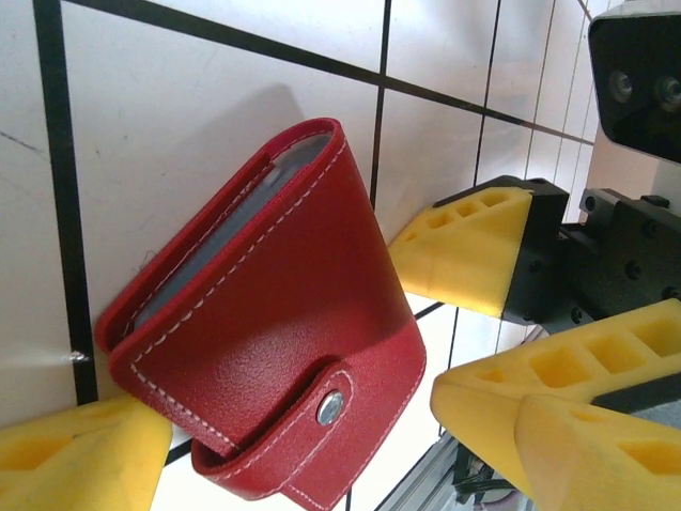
Prompt: Compute the depth of the card holder at column 265, row 329 in camera coordinates. (in cm) Format: JSON
Response: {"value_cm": 9.4}

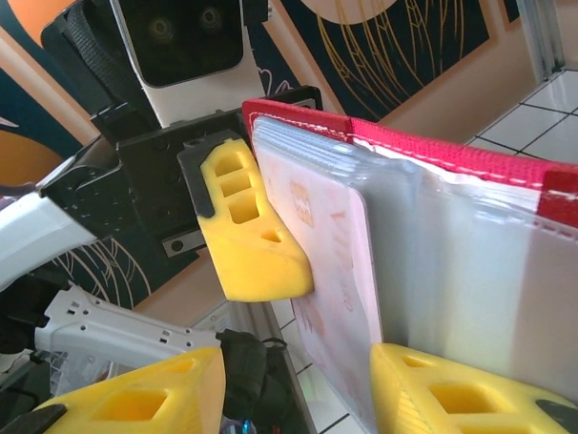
Prompt: Compute the depth of pixel column 396, row 86 in camera coordinates. (in cm) Format: JSON
Response: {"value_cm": 71.3}

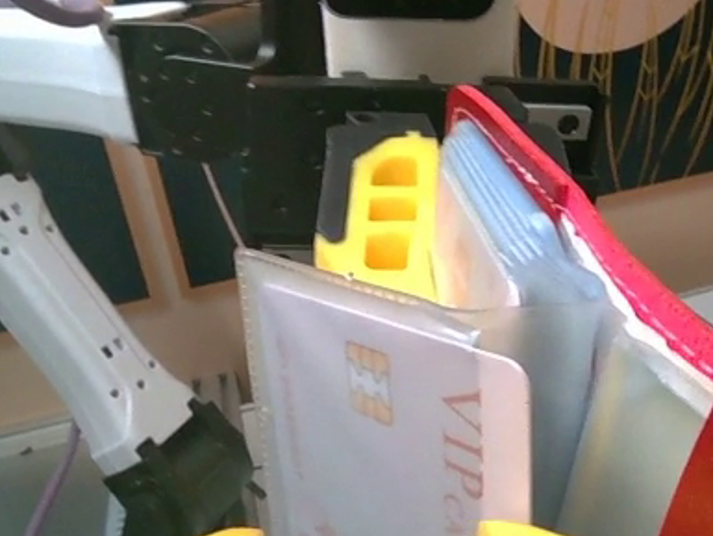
Prompt: Compute the depth of pixel column 693, row 382 in camera coordinates. (in cm) Format: JSON
Response: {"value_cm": 7.5}

